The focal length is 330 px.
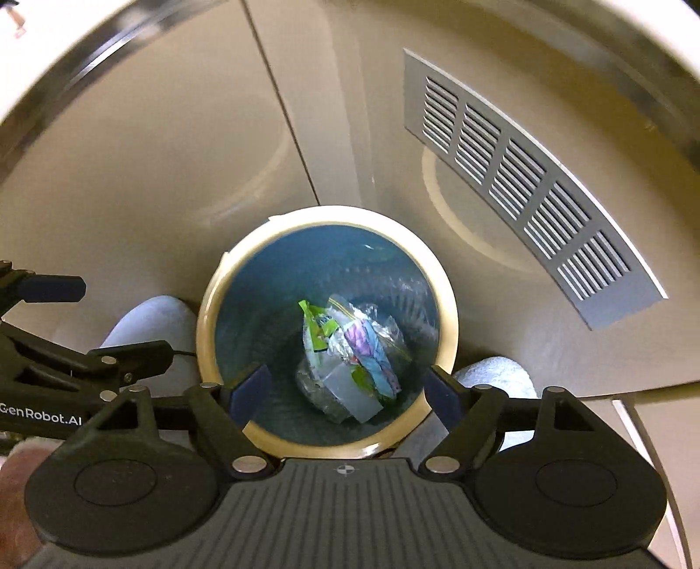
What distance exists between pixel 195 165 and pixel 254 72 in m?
0.09

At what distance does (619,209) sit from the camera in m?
0.12

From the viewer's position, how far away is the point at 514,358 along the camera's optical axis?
1.064 feet

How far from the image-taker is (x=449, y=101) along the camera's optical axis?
0.18 m

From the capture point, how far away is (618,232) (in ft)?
0.43

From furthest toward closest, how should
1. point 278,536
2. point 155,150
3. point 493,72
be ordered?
point 155,150 > point 493,72 > point 278,536

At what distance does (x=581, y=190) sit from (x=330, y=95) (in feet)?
0.70

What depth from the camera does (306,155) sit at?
0.941ft

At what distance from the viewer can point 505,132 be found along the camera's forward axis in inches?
6.42

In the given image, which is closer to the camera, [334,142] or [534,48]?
[534,48]

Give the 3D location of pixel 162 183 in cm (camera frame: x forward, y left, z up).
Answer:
(24.4, 16.5, 9.4)

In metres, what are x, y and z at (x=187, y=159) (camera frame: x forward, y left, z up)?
(0.239, 0.138, 0.111)

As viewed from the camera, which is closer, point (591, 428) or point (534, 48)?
point (591, 428)

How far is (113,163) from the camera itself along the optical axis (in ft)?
0.68

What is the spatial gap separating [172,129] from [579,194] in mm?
288

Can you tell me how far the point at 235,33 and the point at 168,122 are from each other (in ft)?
0.29

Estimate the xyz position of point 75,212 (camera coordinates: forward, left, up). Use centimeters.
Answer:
(21.4, 24.9, 7.1)

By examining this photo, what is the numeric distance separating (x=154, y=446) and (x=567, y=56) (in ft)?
0.65

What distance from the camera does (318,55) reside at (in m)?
0.21

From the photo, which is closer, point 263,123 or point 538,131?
point 538,131

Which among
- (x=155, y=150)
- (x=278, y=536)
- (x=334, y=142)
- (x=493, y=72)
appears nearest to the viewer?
(x=278, y=536)

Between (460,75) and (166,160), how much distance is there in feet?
0.76

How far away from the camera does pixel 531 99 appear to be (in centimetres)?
12.9
